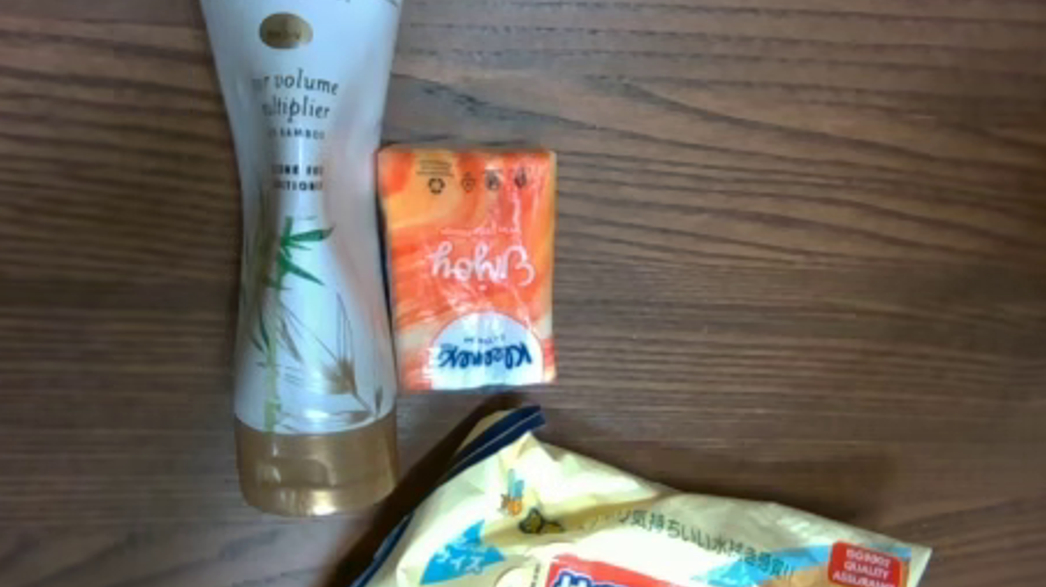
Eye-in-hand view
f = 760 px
Suppose the Pantene tube stays put and the orange sachet at 469,198 is blown away from it. Would the orange sachet at 469,198 drift to the right in the photo?
yes
To set a sponge in the opposite half of the image from the Pantene tube, should the robot put it in the right or left half?
right
Rotate this image 180 degrees: would the Pantene tube then appear lower than the orange sachet at 469,198?
yes
If pixel rows were numbered from the bottom of the photo upward, which of the Pantene tube or the orange sachet at 469,198 would sit on a lower-numbered row?
the orange sachet
